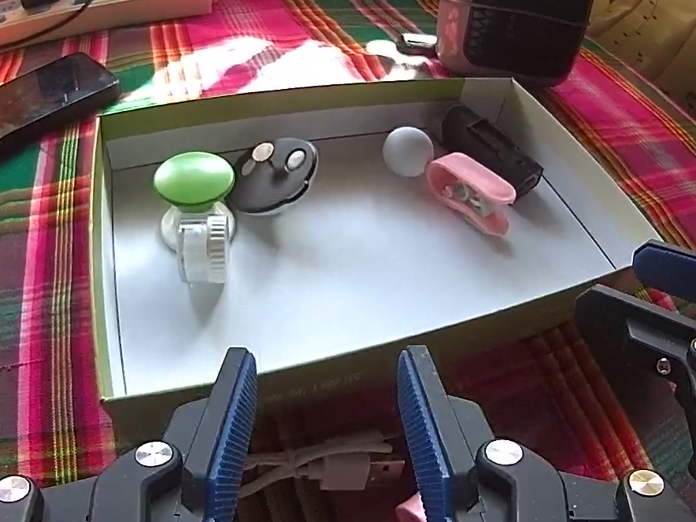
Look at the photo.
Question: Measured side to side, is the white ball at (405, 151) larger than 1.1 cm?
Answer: Yes

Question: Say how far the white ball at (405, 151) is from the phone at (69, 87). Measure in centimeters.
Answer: Approximately 21.1 cm

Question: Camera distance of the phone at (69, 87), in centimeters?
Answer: Approximately 26.7 cm

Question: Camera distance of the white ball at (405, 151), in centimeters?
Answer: Approximately 23.7 cm

